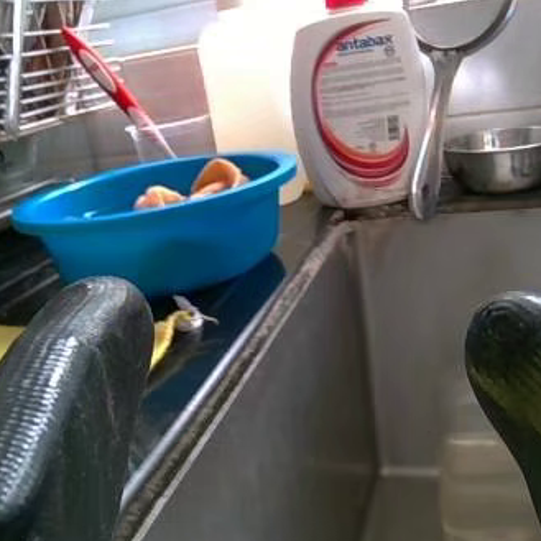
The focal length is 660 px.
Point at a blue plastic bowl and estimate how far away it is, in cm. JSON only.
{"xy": [157, 214], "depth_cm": 31.2}
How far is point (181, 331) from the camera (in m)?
0.302
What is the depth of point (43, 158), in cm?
55.9
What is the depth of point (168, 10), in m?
0.606
